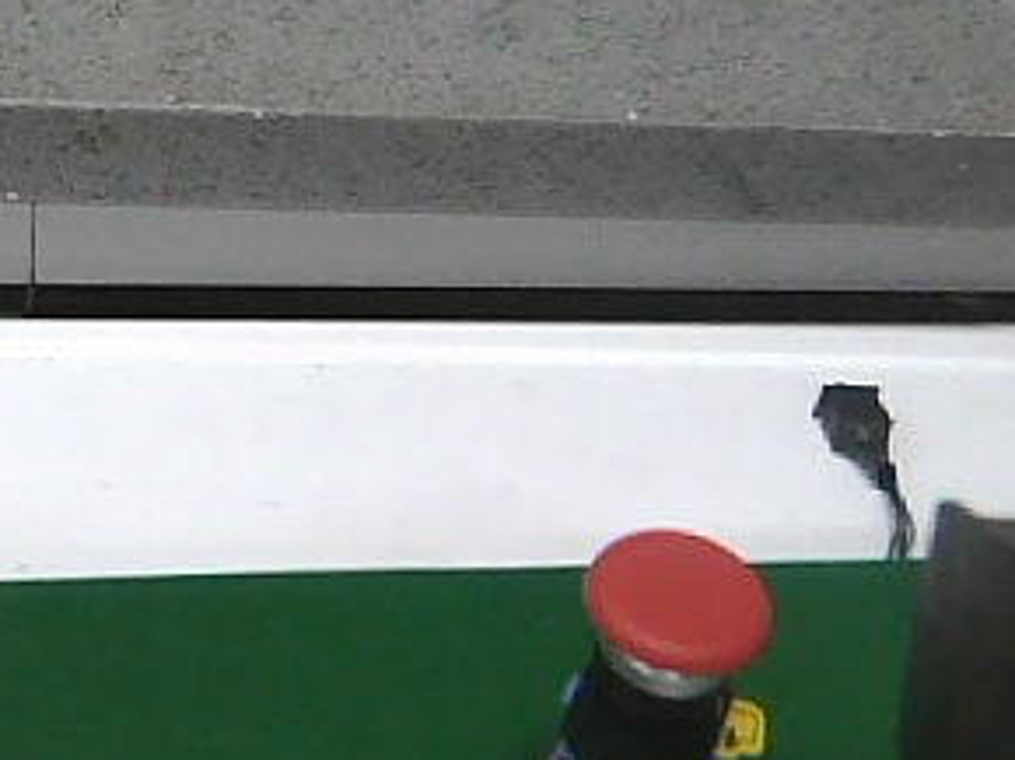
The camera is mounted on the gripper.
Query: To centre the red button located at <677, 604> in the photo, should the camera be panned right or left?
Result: Right.
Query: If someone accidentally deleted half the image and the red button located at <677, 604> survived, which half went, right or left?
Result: Left.
